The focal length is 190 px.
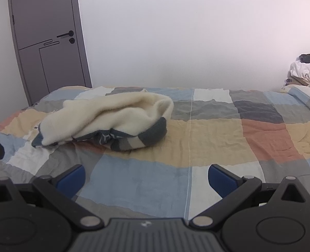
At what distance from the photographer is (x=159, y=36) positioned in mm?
1261

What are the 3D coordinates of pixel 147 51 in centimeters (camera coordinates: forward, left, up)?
(133.7, 4.9, 54.5)

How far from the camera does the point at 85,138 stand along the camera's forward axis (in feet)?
1.884

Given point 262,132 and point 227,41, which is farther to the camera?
point 227,41

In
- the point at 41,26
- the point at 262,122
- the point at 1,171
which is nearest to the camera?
the point at 1,171

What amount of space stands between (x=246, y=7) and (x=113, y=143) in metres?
1.218

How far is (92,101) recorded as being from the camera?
57.3 cm

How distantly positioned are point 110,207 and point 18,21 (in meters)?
2.098

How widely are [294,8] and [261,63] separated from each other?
1.715 ft

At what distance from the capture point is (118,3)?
1188mm

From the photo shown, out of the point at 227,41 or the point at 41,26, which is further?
the point at 41,26

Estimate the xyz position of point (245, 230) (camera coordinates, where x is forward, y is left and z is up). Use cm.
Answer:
(5.0, -2.9, -3.3)

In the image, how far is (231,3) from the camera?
1019 mm

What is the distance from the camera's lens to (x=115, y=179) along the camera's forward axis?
458 millimetres

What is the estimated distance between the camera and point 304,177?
1.178 ft

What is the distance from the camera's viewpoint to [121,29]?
50.82 inches

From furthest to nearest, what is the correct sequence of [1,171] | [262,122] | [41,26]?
[41,26]
[262,122]
[1,171]

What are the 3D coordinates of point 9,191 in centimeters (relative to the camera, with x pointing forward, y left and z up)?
(6.5, 6.5, -3.0)

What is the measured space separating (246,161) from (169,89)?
1.962 feet

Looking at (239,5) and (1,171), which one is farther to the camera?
(239,5)

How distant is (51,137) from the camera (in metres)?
0.574

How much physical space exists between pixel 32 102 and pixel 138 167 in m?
1.967

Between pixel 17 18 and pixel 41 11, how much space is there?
391 mm
